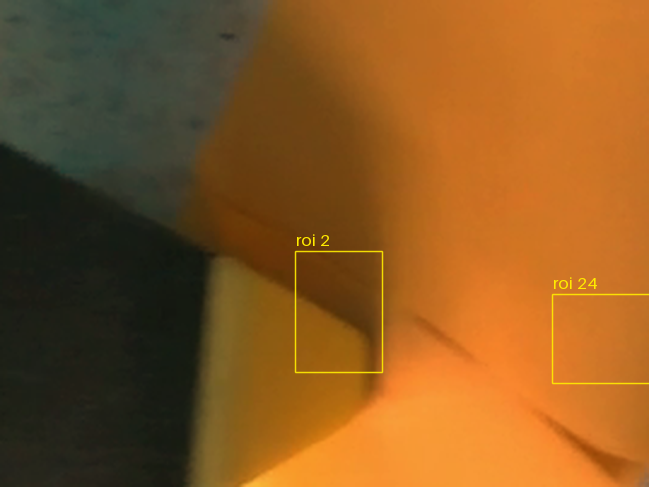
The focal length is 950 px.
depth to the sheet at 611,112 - 141 millimeters
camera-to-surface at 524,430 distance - 146 millimeters
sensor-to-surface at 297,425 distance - 142 millimeters
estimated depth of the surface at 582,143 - 143 millimeters
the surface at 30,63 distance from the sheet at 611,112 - 123 millimeters
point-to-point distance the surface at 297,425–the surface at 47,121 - 96 millimeters
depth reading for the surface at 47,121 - 202 millimeters
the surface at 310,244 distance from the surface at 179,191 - 31 millimeters
